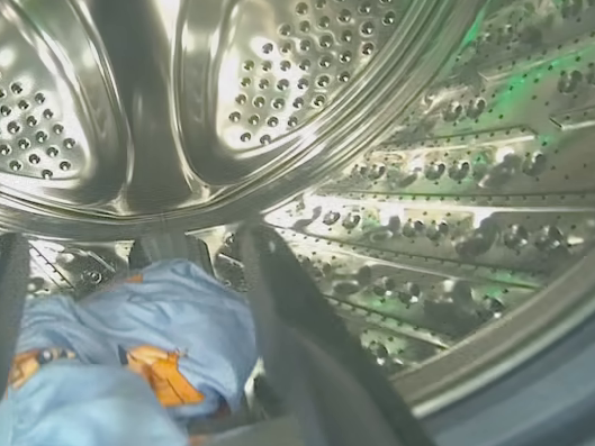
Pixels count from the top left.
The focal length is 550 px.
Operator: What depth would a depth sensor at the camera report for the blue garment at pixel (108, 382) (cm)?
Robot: ~15.9 centimetres
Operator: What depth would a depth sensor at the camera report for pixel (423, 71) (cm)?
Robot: ~44.0 centimetres
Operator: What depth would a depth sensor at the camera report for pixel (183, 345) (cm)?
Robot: ~23.8 centimetres
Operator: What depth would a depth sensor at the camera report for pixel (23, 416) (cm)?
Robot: ~14.7 centimetres
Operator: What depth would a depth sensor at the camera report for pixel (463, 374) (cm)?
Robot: ~20.7 centimetres
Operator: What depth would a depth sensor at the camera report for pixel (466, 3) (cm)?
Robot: ~41.5 centimetres
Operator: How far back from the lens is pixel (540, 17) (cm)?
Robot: ~36.6 centimetres
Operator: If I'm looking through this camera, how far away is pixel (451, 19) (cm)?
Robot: ~42.4 centimetres
